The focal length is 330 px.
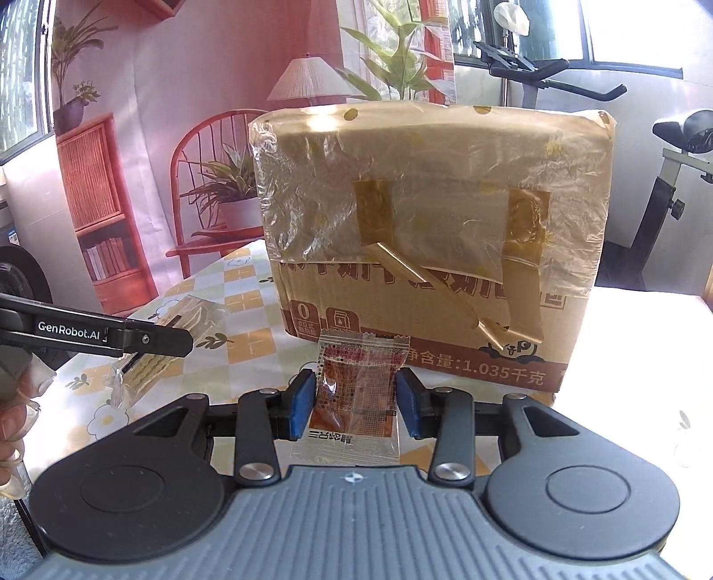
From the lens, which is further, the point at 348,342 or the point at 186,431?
the point at 348,342

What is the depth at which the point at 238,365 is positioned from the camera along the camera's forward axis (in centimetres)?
33.0

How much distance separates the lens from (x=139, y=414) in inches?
10.47

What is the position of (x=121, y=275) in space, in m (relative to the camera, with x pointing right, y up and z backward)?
(-0.669, 0.054, -0.791)

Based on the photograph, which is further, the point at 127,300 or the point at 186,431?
the point at 127,300

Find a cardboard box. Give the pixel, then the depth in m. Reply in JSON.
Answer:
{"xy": [424, 277], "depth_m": 0.247}

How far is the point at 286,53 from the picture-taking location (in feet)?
2.302

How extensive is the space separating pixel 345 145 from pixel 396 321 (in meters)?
0.149

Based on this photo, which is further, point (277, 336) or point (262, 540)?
point (277, 336)

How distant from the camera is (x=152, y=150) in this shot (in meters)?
0.696

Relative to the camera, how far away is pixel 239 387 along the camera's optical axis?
0.301 metres

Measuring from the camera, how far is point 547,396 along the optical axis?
24.2 cm

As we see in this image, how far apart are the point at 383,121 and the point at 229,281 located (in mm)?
399

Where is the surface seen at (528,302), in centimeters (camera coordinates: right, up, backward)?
(12.6, -0.5, -21.7)

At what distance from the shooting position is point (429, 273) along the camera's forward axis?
246 mm

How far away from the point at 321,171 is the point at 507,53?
120.6cm

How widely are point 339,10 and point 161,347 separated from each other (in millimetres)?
976

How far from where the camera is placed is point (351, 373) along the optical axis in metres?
0.144

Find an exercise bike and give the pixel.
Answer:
(669,179)
